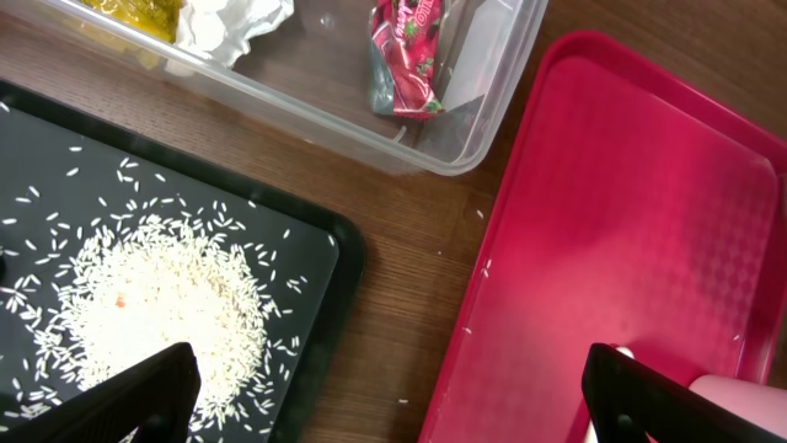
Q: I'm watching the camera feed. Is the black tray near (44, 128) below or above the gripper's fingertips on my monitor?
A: above
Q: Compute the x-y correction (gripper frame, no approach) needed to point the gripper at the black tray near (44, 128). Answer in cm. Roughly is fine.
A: 19 centimetres left, then 2 centimetres up
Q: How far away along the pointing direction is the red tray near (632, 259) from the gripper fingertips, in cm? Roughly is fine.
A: 21 centimetres
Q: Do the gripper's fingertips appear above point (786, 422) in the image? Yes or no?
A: yes
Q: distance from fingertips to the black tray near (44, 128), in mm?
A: 245 millimetres
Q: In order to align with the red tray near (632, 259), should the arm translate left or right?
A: right
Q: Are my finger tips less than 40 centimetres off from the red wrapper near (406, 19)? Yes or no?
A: yes
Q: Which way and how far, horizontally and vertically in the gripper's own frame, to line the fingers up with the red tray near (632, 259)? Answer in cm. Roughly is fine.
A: 20 centimetres right, then 10 centimetres down
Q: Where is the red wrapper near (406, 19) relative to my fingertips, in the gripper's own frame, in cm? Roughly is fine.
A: 1 centimetre to the right, then 8 centimetres up, then 21 centimetres forward
